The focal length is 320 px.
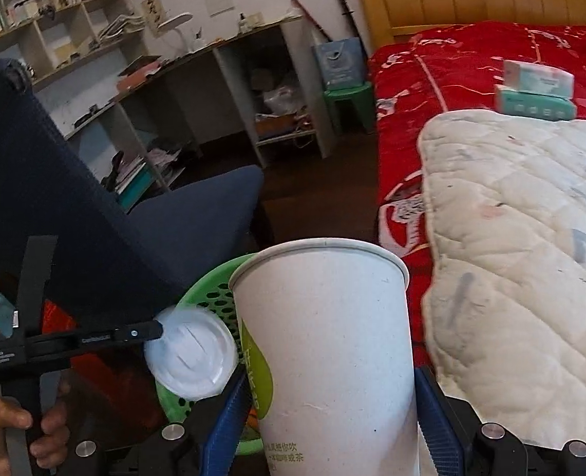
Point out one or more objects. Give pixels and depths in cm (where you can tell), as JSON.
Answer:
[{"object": "green basket", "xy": [212, 290], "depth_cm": 45.6}, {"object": "blue chair", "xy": [48, 208]}, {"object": "paper cup", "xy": [331, 378], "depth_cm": 8.1}, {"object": "lid", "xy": [192, 357]}]

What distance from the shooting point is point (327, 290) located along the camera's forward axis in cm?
9.2

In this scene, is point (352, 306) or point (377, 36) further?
point (377, 36)

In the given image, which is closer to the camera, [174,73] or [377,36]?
[377,36]

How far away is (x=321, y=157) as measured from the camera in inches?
63.70

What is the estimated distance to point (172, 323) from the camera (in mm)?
305

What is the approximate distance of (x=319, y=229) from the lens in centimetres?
119.7

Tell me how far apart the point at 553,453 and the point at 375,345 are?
0.214ft

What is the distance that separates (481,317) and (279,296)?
166 mm

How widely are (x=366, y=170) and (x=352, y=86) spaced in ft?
1.78

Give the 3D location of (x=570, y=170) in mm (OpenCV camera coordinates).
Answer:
(333, -103, 272)

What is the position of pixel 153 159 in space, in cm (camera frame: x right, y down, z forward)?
(-92.6, -54.3, 192.5)

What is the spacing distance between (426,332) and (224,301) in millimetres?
324

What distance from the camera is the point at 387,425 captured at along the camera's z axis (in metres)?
0.08

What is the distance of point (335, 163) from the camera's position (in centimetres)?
153.0

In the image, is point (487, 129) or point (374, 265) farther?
point (487, 129)

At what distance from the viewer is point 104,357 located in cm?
69.8

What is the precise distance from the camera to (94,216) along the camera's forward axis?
12.58 inches
